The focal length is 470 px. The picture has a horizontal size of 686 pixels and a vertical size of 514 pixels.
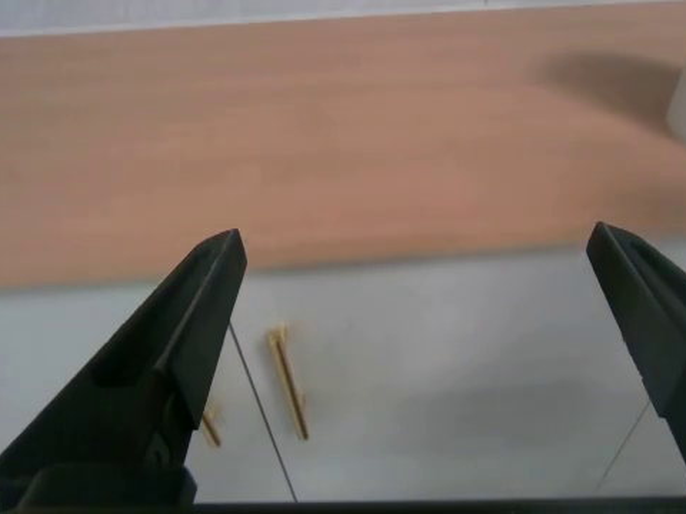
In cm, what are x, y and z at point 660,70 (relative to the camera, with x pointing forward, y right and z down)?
(48.4, 35.2, -20.7)

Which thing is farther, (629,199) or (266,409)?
(266,409)

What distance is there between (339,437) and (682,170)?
1.248ft

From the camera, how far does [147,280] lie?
292 mm

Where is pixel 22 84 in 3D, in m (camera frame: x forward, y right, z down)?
(0.565, -0.365, -0.197)

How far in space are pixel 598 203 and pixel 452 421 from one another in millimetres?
265

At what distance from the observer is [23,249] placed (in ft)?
1.001

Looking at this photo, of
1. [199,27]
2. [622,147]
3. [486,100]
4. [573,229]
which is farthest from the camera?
[199,27]

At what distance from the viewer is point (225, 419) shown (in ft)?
1.401

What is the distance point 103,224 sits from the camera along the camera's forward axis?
319 mm

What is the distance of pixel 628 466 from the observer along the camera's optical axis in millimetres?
579

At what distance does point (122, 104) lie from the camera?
49.4cm

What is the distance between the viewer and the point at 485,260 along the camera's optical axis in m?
0.302

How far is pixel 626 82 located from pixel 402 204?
0.336 m

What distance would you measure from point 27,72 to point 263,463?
21.61 inches

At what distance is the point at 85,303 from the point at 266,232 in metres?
0.128

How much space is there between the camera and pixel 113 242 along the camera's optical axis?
0.993ft

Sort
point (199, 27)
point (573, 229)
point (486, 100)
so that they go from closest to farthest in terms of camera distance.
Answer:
point (573, 229), point (486, 100), point (199, 27)

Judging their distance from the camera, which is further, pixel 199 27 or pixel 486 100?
pixel 199 27

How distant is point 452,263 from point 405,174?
0.079 metres

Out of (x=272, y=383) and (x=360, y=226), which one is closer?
(x=360, y=226)

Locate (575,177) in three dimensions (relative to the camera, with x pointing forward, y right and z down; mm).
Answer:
(319, 166, -57)

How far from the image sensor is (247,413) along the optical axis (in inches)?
16.61
